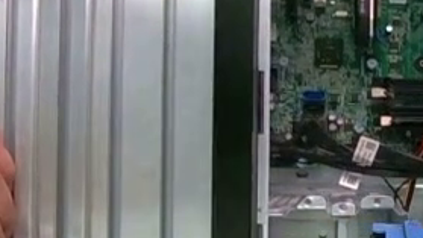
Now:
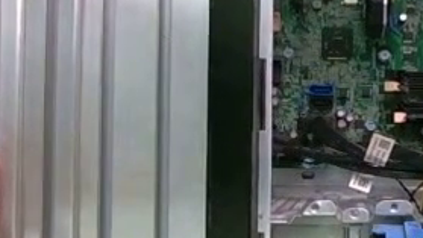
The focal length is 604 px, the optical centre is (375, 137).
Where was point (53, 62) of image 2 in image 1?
[66, 70]
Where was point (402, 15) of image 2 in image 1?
[388, 27]
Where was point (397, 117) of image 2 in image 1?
[384, 121]
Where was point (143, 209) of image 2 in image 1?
[149, 205]
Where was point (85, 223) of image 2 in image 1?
[96, 218]
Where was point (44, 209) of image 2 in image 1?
[58, 205]
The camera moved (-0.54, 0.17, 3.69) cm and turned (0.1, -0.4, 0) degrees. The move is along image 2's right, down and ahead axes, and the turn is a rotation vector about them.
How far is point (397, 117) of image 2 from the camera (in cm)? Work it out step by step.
Match in image 1: (384, 121)
Lens distortion: small
Corrected for the turn = (384, 121) rotated by (-0.1, 0.4, 0) degrees = (388, 122)
Shift in x = 388 - 397 = -9 px, too small to triangulate
Depth by eye ~ 39.4 cm
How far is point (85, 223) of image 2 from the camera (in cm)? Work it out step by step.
Match in image 1: (96, 218)
Lens distortion: small
Corrected for the turn = (96, 218) rotated by (-0.1, 0.4, 0) degrees = (101, 219)
Shift in x = 101 - 85 = 16 px
Pixels from centre = 101 - 375 = -274 px
Depth = (focal length * move right - pixels from centre * move ahead) / shift = (604 * (-0.54) - (-274) * 3.69) / 16 = (-326.16 - (-1011.06)) / 16 = 684.9 / 16 = 42.8 cm
